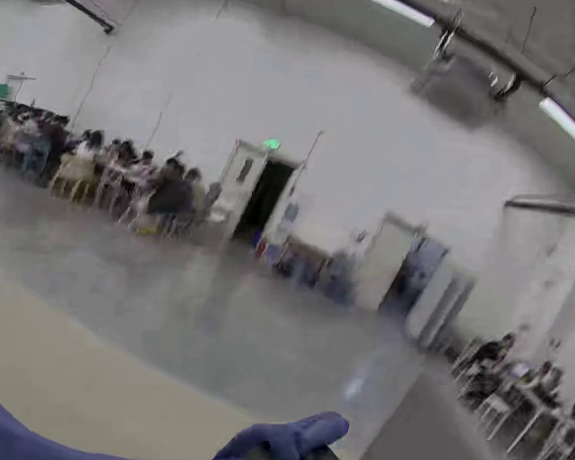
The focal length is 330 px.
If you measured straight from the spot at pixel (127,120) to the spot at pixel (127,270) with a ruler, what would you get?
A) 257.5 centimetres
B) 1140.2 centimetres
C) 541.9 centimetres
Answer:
C)
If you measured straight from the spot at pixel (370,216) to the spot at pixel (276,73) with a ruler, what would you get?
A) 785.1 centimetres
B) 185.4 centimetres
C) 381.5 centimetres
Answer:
C)
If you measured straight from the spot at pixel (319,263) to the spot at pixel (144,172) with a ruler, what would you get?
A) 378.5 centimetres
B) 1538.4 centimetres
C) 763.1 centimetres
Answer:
A)
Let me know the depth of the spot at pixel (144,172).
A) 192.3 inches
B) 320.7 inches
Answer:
A)
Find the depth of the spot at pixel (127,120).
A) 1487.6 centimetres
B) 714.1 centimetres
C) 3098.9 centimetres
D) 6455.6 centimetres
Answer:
B)
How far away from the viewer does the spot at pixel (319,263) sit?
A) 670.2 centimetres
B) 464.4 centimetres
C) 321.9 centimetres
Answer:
A)
